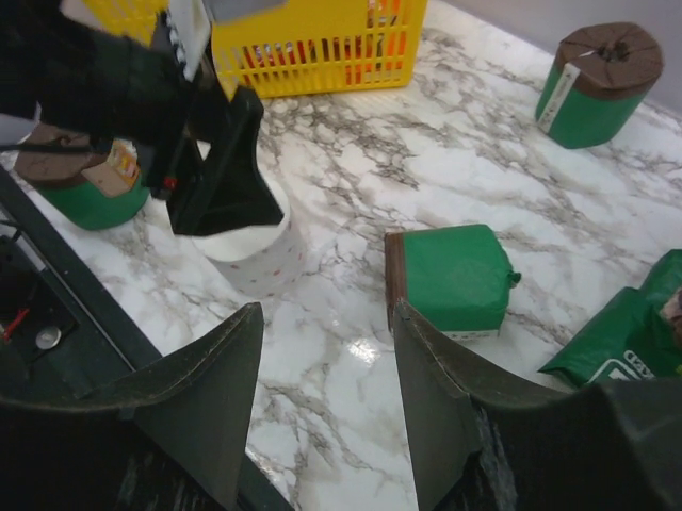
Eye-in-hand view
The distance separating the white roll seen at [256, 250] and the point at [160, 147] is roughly 0.186 meters.
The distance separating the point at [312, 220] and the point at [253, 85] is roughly 0.236 meters.
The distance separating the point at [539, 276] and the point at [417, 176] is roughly 0.203 meters.
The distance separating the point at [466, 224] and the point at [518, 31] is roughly 0.367 meters.
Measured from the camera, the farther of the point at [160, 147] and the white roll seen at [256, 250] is the white roll seen at [256, 250].
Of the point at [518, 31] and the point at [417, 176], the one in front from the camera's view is the point at [417, 176].
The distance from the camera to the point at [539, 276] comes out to 0.498 meters.
